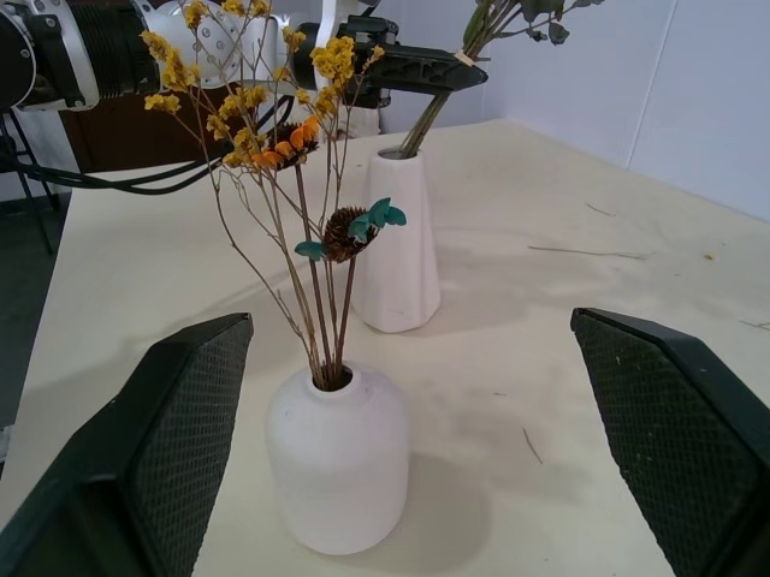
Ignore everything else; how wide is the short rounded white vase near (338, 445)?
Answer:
Side to side, the width of the short rounded white vase near (338, 445) is about 6.8 cm.
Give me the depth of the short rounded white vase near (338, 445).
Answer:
The z-distance from the camera to the short rounded white vase near (338, 445) is 20.8 cm.
